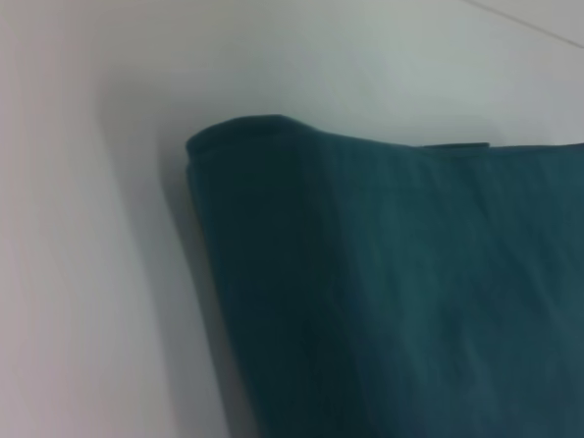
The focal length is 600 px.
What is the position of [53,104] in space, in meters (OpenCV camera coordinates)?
(-0.080, -0.038, 0.202)

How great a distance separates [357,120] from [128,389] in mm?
180

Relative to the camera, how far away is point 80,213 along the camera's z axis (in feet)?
0.641

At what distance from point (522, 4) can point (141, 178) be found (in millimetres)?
404

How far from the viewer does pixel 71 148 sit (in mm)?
201

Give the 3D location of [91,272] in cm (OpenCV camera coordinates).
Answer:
(-6.4, 1.7, 19.1)

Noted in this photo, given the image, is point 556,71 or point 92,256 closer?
point 92,256

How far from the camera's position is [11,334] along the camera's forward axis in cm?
17.0

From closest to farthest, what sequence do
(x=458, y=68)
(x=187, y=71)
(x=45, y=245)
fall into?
(x=45, y=245) < (x=187, y=71) < (x=458, y=68)

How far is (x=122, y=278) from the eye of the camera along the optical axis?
7.75 inches

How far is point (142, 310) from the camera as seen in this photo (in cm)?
19.8

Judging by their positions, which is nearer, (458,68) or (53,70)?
(53,70)

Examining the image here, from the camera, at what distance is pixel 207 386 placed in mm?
203

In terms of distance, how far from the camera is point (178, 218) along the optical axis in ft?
0.715

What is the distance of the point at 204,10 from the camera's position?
261 mm

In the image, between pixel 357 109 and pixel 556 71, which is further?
pixel 556 71

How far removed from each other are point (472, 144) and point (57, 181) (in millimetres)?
255

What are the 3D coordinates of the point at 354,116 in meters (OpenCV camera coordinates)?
(0.032, -0.052, 0.306)

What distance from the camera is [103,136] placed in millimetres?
210

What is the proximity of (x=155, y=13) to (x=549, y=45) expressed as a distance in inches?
14.87

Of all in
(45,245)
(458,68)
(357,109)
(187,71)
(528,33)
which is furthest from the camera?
(528,33)

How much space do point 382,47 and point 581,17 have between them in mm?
341
